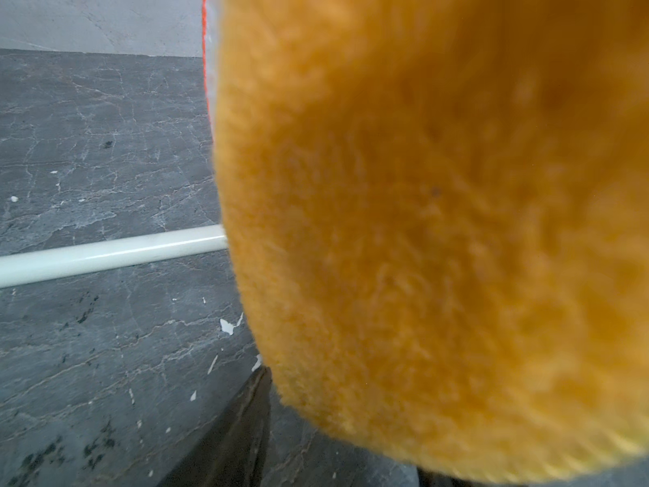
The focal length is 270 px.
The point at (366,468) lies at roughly 11.1cm from the camera.
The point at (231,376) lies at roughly 12.7cm from the camera.
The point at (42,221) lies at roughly 17.0cm from the camera.
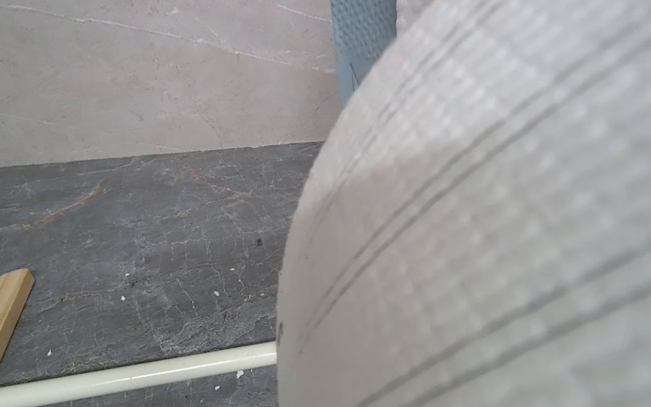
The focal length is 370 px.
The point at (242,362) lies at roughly 21.6cm from the camera.
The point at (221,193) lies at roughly 38.8cm from the camera.
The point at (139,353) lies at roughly 23.6cm from the camera.
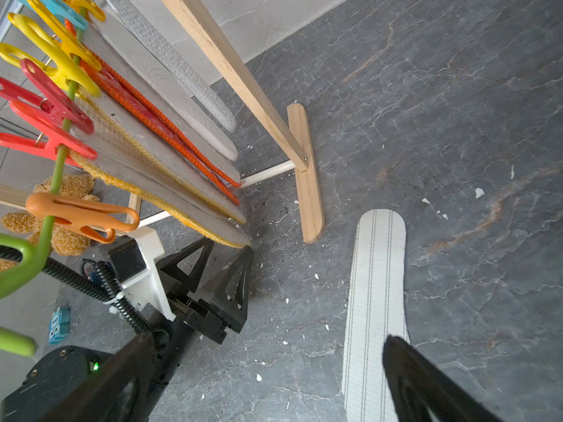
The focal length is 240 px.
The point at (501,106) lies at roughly 27.5cm from the camera.
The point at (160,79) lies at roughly 27.9cm from the camera.
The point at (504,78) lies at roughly 28.2cm from the camera.
